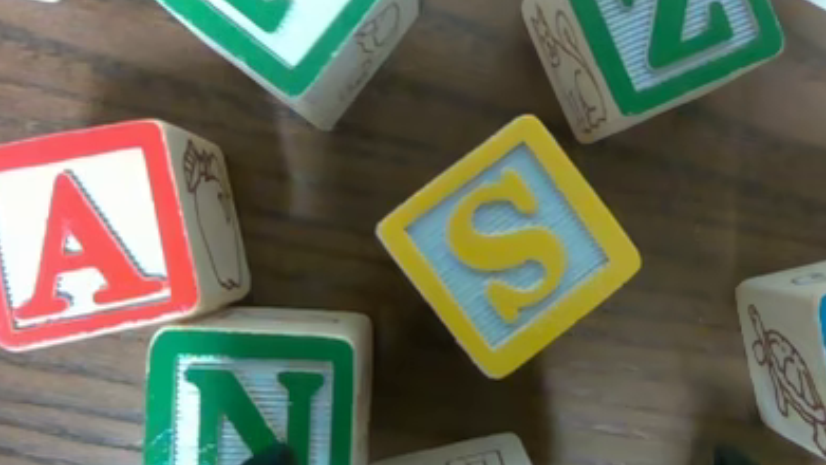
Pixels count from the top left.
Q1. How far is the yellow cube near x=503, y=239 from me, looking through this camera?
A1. 10.3 cm

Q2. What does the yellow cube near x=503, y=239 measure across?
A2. 3.0 cm

